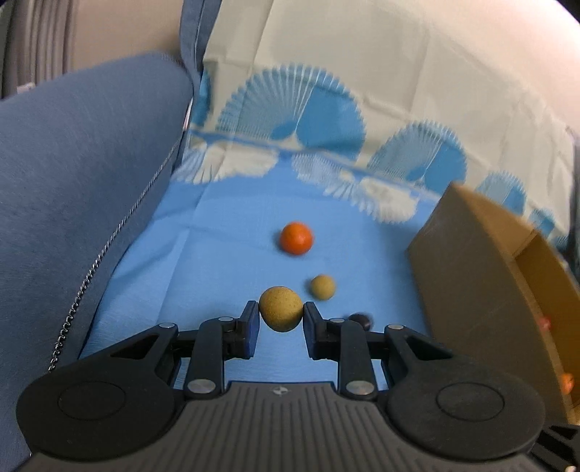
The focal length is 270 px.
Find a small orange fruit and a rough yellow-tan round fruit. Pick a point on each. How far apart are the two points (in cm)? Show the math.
Small orange fruit: at (297, 238), depth ≈ 30.6 cm
Rough yellow-tan round fruit: at (281, 305), depth ≈ 13.8 cm
Difference across the image ≈ 4.1 cm
Depth difference = 30.6 − 13.8 = 16.8 cm
Straight-line distance = √(difference across the image² + depth difference²) = √(4.1² + 16.8²) = 17.3 cm
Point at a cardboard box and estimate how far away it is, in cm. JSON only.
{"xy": [488, 276], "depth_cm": 21.8}
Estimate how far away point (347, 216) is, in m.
0.404
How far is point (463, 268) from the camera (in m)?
0.259
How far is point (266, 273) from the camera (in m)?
0.290
